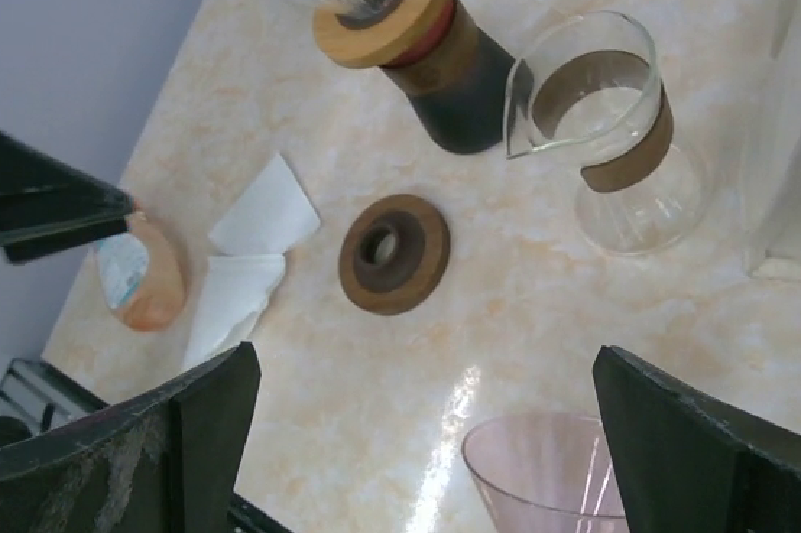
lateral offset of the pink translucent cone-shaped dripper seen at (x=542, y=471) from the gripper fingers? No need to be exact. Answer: Maybe 3 inches right.
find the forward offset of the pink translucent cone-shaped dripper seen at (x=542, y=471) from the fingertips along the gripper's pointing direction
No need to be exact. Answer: Around 2 inches forward.
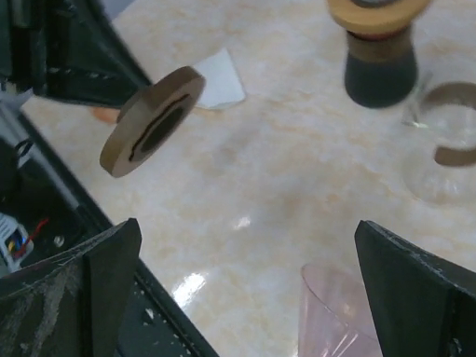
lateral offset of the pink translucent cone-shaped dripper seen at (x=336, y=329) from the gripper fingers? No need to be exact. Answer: Maybe 3 inches right.
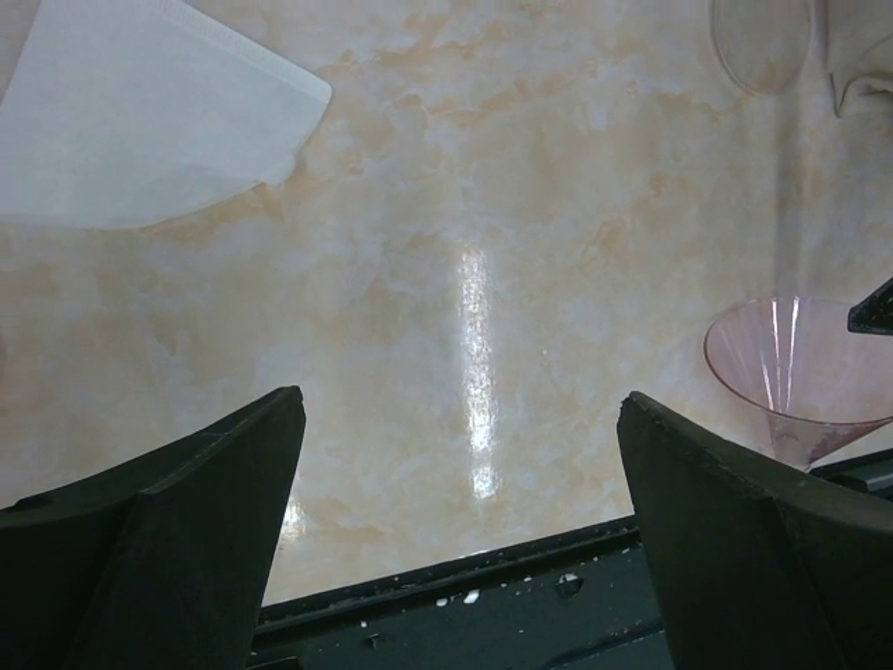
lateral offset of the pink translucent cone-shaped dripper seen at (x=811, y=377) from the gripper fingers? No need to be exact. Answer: Maybe 10 inches right.
